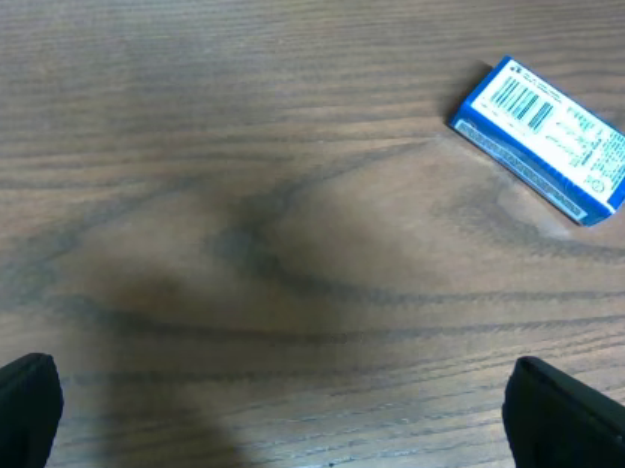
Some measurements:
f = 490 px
Taken left-right from the claw, the small blue carton @ <552, 141> is located 117 mm right.
Judging by eye, the small blue carton @ <552, 141> is 205 mm from the camera.
To bring the jaws onto the small blue carton @ <552, 141> vertically in the wrist view, the gripper should travel 8 mm up.
